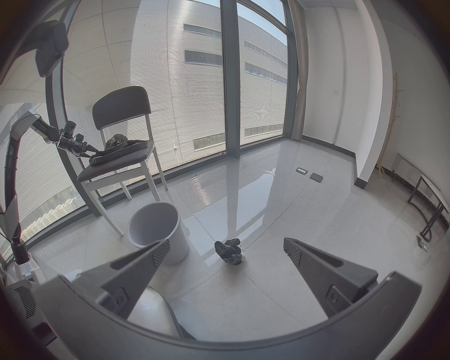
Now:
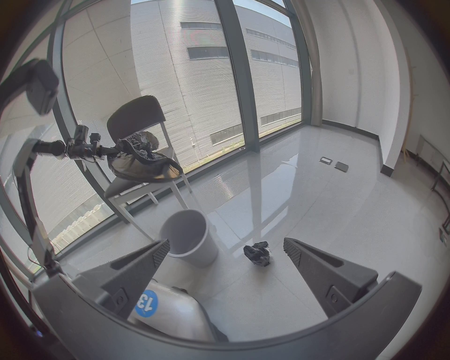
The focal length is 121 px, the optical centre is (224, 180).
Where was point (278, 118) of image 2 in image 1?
[261, 131]
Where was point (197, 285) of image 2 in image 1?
[165, 284]
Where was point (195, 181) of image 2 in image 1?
[172, 180]
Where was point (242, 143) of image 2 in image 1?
[223, 149]
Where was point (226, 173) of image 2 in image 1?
[204, 175]
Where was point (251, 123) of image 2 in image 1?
[234, 130]
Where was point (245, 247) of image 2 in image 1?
[216, 242]
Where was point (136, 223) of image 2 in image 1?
[107, 216]
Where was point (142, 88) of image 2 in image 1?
[133, 82]
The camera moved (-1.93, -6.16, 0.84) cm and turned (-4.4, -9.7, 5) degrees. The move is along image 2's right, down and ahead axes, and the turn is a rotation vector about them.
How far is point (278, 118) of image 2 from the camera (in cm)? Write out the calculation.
Match in image 1: (261, 131)
Lens distortion: too large to triangulate
Estimated depth ≈ 155.1 cm
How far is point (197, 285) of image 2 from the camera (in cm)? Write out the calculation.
Match in image 1: (165, 284)
Lens distortion: too large to triangulate
Estimated depth ≈ 47.9 cm
